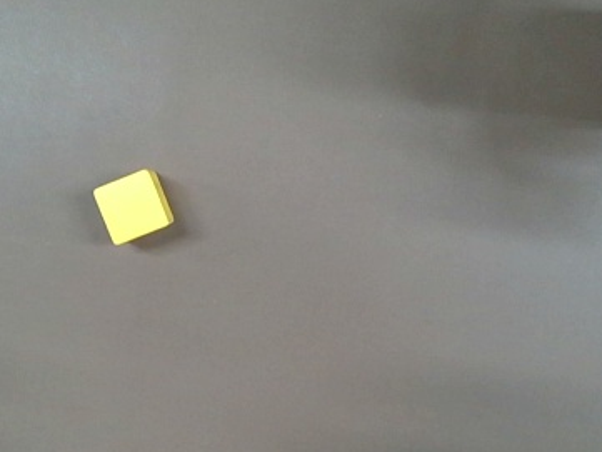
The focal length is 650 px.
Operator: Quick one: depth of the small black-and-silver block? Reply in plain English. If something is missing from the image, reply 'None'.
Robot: None
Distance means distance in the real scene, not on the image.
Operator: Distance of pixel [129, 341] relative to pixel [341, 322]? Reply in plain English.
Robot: Straight-line distance, pixel [341, 322] to pixel [129, 341]: 195 mm.
